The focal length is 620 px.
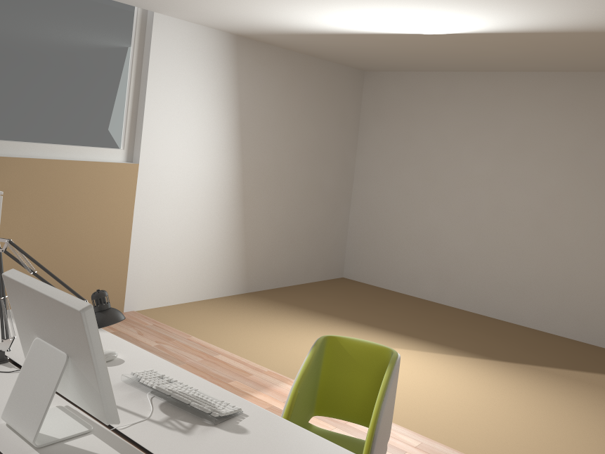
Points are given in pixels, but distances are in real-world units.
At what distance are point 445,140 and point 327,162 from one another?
1390 mm

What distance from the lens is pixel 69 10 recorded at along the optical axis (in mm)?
4656

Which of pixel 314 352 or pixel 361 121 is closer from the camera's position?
pixel 314 352

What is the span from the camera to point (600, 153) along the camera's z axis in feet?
19.9

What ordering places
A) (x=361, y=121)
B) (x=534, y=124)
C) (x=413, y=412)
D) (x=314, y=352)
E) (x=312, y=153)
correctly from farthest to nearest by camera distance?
(x=361, y=121) > (x=312, y=153) > (x=534, y=124) > (x=413, y=412) > (x=314, y=352)

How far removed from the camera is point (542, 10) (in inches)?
152

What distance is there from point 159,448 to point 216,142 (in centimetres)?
436

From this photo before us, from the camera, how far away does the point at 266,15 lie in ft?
15.8

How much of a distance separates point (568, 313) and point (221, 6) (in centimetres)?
446

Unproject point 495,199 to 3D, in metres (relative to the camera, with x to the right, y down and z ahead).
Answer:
(2.07, -0.31, 6.73)

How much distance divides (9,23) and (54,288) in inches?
132

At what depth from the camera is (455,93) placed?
273 inches

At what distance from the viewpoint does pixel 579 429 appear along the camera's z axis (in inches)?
165

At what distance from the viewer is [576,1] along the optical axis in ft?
11.8

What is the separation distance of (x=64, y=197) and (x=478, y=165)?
4329 mm

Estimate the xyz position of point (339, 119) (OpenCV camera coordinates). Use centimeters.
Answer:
(45, -131, 743)

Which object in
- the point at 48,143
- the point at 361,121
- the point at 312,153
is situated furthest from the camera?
the point at 361,121

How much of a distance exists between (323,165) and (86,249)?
10.4 ft

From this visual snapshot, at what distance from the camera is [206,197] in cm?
599

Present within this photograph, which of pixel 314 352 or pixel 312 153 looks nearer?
pixel 314 352

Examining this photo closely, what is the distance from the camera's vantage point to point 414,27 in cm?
476

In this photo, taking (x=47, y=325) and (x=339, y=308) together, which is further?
(x=339, y=308)

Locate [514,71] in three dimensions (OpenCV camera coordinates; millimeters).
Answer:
(2253, -1650, 6491)
